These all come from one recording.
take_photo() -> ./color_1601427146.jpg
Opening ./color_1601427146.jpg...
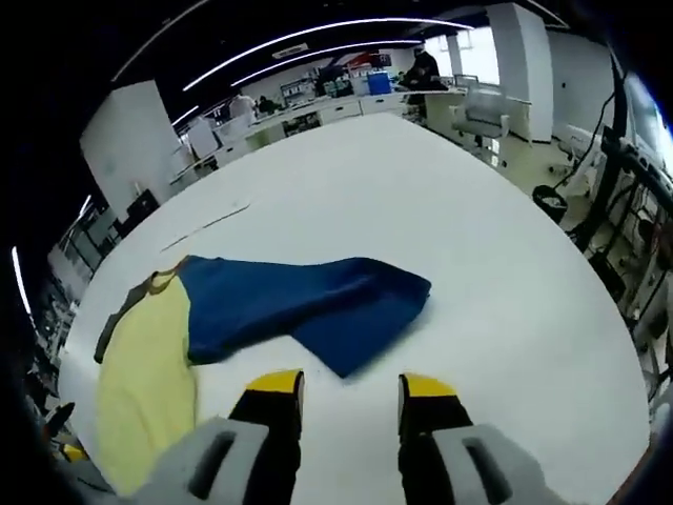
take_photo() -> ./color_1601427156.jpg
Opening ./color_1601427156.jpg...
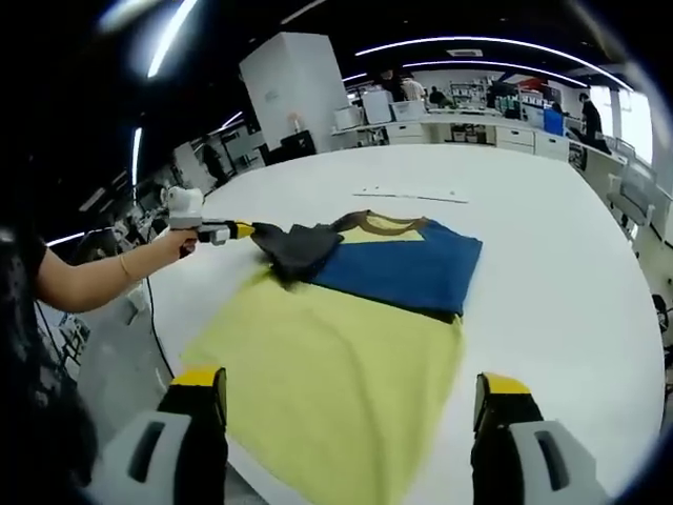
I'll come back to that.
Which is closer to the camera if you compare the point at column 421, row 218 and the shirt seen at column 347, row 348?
The shirt seen at column 347, row 348.
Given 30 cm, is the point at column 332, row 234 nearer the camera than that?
No.
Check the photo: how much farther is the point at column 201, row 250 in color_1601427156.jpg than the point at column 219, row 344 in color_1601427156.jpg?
31.2 cm.
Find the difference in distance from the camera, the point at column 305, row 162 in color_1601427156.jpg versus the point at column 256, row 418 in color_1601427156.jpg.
91.3 cm.
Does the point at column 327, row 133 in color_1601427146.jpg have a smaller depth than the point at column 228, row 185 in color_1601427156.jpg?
Yes.
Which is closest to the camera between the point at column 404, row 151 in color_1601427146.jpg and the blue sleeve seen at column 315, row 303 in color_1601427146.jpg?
The blue sleeve seen at column 315, row 303 in color_1601427146.jpg.
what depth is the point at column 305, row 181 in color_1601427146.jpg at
40.4 cm.
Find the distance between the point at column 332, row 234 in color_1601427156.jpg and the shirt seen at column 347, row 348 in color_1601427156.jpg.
23.6 cm.
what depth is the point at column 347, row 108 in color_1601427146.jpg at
166.5 cm.
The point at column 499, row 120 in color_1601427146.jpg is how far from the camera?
137.8 cm.
